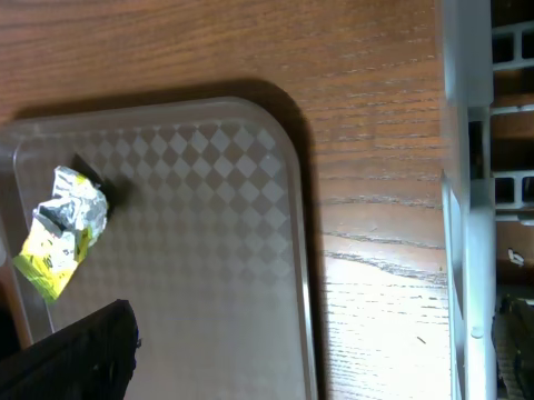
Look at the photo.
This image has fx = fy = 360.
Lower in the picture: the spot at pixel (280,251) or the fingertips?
the fingertips
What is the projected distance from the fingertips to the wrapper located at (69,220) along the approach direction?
approximately 173 mm
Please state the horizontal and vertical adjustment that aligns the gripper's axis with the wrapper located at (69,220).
left: 186 mm; down: 60 mm
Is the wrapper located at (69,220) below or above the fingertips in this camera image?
above
